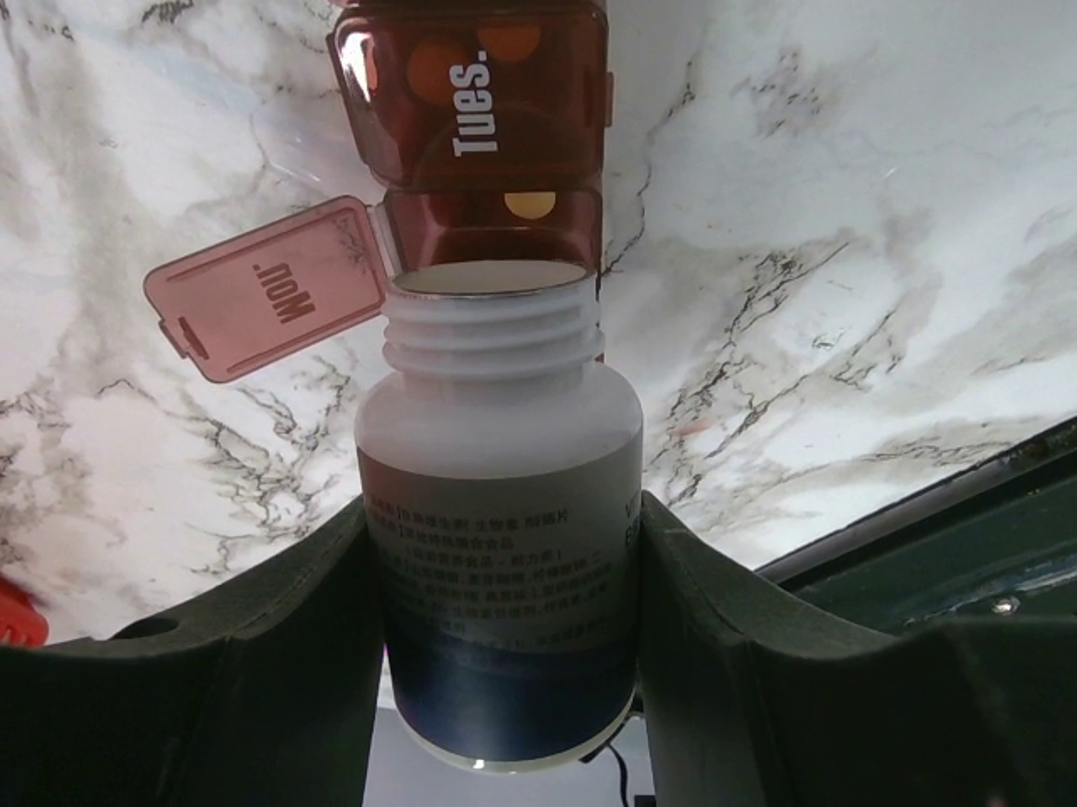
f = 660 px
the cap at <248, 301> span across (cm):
2.3
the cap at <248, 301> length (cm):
3.8
